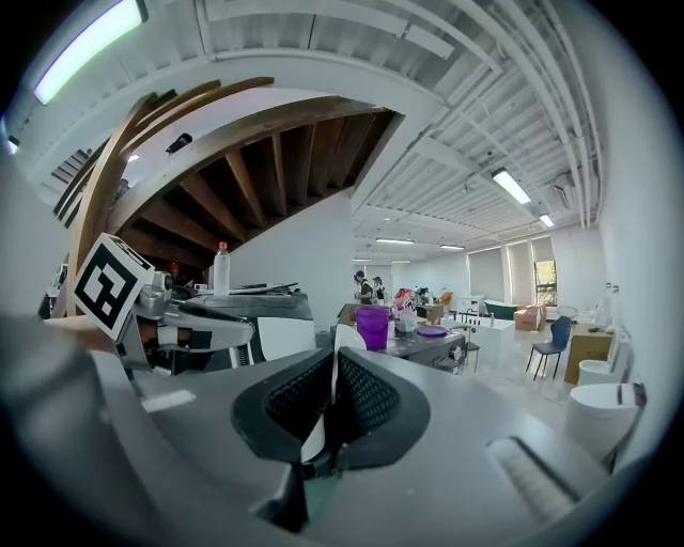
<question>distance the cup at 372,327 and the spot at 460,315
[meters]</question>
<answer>3.35 m</answer>
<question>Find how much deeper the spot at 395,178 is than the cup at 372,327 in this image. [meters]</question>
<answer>1.39 m</answer>
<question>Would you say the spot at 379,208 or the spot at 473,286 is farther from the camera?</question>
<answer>the spot at 473,286</answer>
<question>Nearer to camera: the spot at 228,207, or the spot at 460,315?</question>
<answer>the spot at 228,207</answer>
